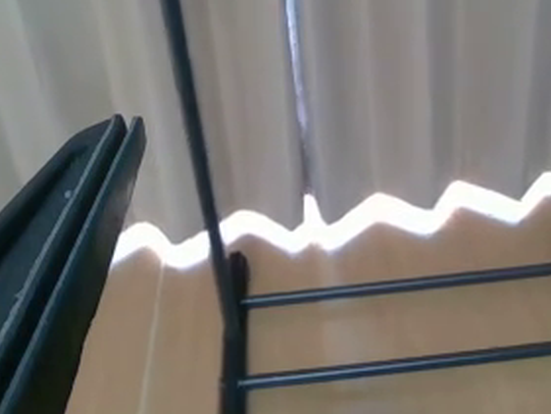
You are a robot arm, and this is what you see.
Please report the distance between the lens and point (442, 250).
around 112.9 cm
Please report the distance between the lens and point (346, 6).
around 95.9 cm
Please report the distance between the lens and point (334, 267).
around 112.7 cm
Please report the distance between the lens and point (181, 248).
around 120.1 cm
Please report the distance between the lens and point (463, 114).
around 107.3 cm
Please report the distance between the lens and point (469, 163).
around 113.5 cm
